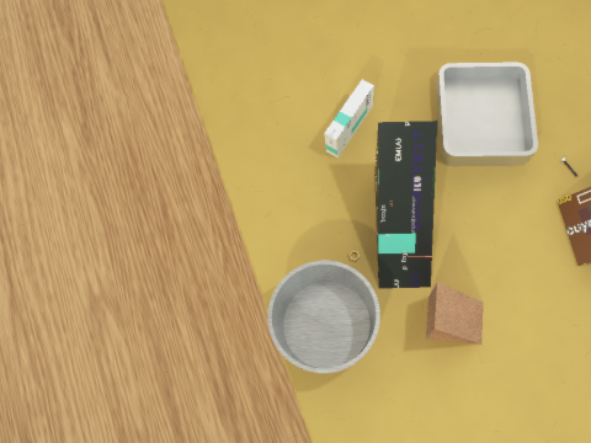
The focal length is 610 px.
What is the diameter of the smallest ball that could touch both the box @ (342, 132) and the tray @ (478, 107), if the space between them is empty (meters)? 0.072
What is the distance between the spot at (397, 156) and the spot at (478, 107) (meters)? 0.166
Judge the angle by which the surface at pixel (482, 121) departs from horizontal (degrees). 0
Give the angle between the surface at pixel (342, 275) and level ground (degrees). 86
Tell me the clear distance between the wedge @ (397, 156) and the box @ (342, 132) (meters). 0.043
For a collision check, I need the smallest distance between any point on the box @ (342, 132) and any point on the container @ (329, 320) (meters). 0.130
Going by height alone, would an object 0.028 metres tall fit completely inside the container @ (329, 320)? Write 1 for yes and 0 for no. 1
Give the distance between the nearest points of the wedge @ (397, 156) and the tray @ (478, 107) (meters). 0.024
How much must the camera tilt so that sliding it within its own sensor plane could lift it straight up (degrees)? 71
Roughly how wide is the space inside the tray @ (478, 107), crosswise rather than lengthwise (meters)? 0.088
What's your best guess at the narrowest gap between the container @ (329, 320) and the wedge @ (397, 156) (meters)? 0.018
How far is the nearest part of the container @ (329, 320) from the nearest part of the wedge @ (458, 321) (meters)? 0.048
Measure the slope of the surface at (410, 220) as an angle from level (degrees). 43
